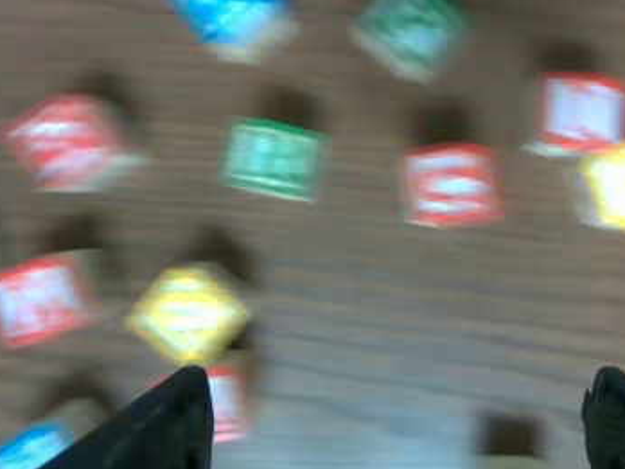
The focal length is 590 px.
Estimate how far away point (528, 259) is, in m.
0.27
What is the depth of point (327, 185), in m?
0.27
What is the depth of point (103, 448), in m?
0.07
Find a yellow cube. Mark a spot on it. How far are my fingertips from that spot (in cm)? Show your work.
Where the fingertips would meet: pixel (388, 401), depth ≈ 9.5 cm
Yellow cube: pixel (187, 317), depth ≈ 23.3 cm
Forward = object depth − fingertip depth = 23.3 − 9.5 = 13.8 cm
Right of the fingertips ≈ -8.1 cm
Down from the fingertips ≈ 1.5 cm
Distance = √(forward² + right² + down²) = √(13.8² + (-8.1)² + 1.5²) = 16.1 cm
